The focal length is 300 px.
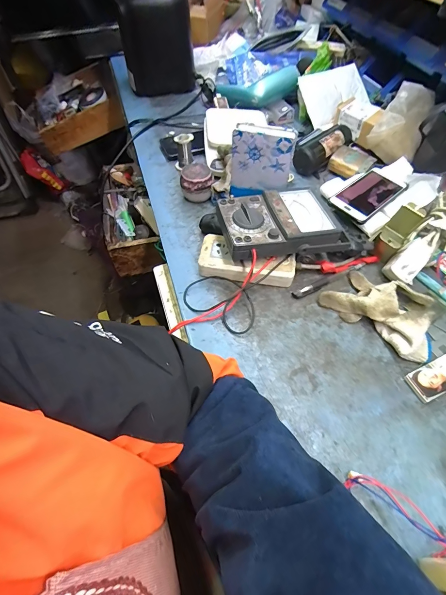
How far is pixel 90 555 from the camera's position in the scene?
0.546 feet

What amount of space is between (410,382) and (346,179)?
404 mm

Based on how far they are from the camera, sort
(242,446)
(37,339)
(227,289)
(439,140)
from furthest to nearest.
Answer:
(439,140), (227,289), (242,446), (37,339)

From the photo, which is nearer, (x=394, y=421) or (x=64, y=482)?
(x=64, y=482)

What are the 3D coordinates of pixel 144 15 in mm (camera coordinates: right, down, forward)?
(-182, -656, 699)

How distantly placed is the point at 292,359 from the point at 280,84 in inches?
26.83

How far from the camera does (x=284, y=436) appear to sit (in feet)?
0.81

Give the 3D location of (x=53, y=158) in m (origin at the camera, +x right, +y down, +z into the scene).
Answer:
(-0.993, -0.814, 1.758)

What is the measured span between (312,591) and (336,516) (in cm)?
4.0

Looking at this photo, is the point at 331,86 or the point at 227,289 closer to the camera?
the point at 227,289

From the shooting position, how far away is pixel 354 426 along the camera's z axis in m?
0.36

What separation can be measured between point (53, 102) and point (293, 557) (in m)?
1.48

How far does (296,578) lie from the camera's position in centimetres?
15.3

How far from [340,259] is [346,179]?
0.20m

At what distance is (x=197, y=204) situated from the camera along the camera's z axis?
59.2 cm

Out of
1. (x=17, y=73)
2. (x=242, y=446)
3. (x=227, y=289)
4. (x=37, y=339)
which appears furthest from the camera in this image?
(x=17, y=73)

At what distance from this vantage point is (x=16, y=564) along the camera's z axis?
0.14 meters

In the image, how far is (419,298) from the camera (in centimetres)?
43.7

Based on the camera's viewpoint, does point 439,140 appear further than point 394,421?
Yes

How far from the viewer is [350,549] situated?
6.35 inches

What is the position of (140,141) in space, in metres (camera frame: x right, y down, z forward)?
(-0.203, -0.385, 0.740)

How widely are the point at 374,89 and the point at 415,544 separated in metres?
0.94

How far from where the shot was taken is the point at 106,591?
17.4 cm
